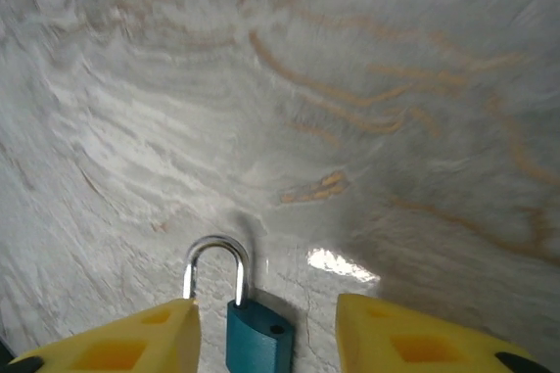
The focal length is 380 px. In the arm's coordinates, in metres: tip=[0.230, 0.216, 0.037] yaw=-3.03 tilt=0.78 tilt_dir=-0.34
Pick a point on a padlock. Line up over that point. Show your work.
Padlock: at (258, 341)
Going straight down, the gripper lands at: (321, 283)
Offset right in the image ≈ -0.016 m
Offset up in the image ≈ -0.019 m
Image right, in the arm's axes = (cos(yaw), sin(yaw)) = (cos(-3.03), sin(-3.03)) = (-0.994, -0.111)
Image up, in the arm's axes = (-sin(yaw), cos(yaw)) = (0.111, -0.994)
Move = offset right × image right + offset up × image up = -0.016 × (-0.994, -0.111) + (-0.019) × (0.111, -0.994) = (0.014, 0.021) m
Goal = tip + move = (0.230, 0.216) + (0.014, 0.021) = (0.244, 0.237) m
Distance to move = √(0.014² + 0.021²) = 0.025 m
Lined up before moving (within 0.02 m)? 0.025 ≥ 0.02, so no
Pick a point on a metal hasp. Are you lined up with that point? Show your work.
Metal hasp: at (221, 242)
Going straight down, the gripper lands at: (321, 283)
Offset right in the image ≈ -0.036 m
Offset up in the image ≈ 0.006 m
Image right, in the arm's axes = (cos(yaw), sin(yaw)) = (cos(-3.03), sin(-3.03)) = (-0.994, -0.111)
Image up, in the arm's axes = (-sin(yaw), cos(yaw)) = (0.111, -0.994)
Move = offset right × image right + offset up × image up = -0.036 × (-0.994, -0.111) + 0.006 × (0.111, -0.994) = (0.036, -0.002) m
Goal = tip + move = (0.230, 0.216) + (0.036, -0.002) = (0.266, 0.214) m
Distance to move = √(0.036² + (-0.002)²) = 0.036 m
Lined up (within 0.02 m)? 0.036 ≥ 0.02, so no
